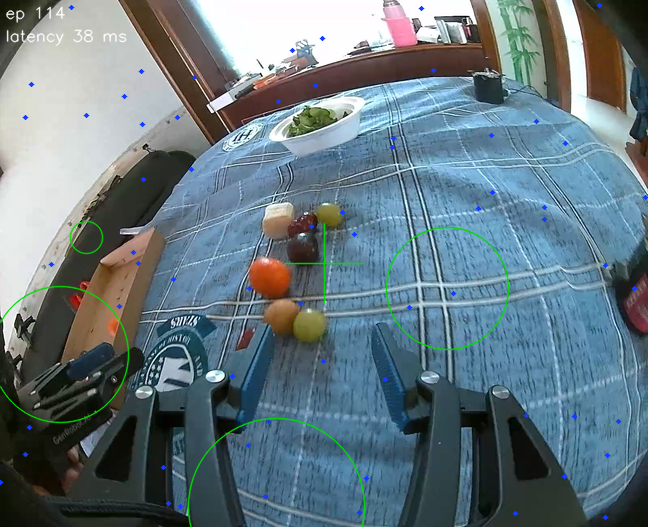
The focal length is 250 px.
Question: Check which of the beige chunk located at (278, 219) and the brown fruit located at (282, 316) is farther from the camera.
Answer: the beige chunk

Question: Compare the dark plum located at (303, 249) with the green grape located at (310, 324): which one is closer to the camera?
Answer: the green grape

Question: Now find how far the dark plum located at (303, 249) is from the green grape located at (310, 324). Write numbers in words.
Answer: sixty-seven millimetres

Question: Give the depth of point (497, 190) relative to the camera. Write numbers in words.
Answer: one hundred seventy-two millimetres

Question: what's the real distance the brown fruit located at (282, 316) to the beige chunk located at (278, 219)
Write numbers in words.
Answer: one hundred six millimetres

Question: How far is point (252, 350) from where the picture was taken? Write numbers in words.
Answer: ninety-three millimetres

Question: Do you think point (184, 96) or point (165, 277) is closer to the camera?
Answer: point (165, 277)

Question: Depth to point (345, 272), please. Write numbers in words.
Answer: one hundred ninety-one millimetres

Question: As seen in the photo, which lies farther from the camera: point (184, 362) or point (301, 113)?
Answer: point (301, 113)

